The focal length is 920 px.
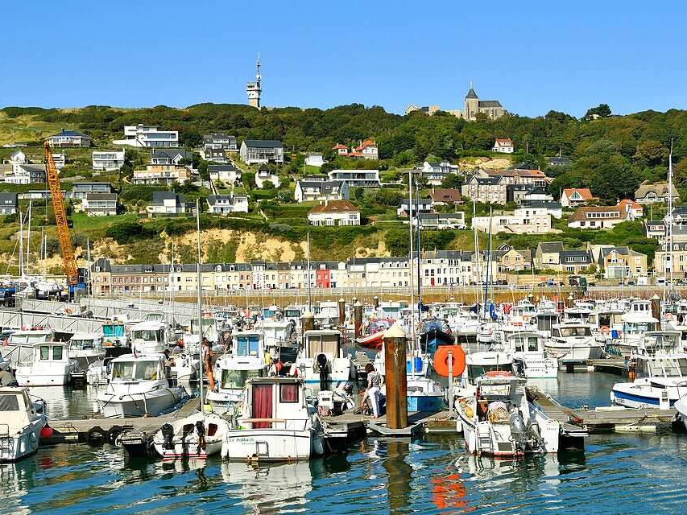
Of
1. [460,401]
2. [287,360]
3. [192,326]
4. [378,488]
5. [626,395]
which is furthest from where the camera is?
[192,326]

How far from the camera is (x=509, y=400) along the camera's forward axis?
91.8 ft

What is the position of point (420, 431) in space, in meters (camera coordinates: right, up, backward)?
(2.45, -5.60, -29.54)

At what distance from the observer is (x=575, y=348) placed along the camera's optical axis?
51.6 metres

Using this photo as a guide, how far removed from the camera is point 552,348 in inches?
2078

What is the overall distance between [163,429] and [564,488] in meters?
11.4

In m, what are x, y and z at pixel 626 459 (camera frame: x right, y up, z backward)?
(8.14, -5.81, -26.67)

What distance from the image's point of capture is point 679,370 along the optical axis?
3577 cm

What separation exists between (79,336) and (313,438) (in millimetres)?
30183

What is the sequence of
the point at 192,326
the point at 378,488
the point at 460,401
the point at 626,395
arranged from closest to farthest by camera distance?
the point at 378,488 < the point at 460,401 < the point at 626,395 < the point at 192,326

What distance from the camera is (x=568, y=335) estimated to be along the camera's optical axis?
185 ft

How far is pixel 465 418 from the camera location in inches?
1097

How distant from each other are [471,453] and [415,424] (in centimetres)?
273

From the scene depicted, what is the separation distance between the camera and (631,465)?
25.8 metres

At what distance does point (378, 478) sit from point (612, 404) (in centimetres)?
1569

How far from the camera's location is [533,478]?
24.4 metres

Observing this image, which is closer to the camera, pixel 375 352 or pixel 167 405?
pixel 167 405

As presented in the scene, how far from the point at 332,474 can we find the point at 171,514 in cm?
518

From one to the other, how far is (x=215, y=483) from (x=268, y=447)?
2038 mm

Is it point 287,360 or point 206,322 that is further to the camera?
point 206,322

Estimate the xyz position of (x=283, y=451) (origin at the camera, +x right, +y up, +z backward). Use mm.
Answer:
(-1682, -5393, -25505)

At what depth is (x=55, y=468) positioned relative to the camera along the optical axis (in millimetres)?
25813
